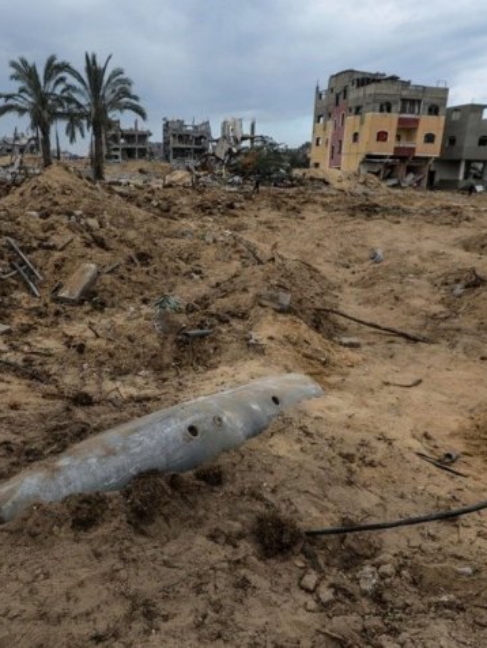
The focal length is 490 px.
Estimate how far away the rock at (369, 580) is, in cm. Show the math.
Opposite edges: (367, 565), (367, 595)
True size ≈ 18.7 cm
Size in pixels = 595 - 565 = 30 px
Distance from the camera = focal length · true size / size in pixels = 490 · 18.7 / 30 = 305.4 cm
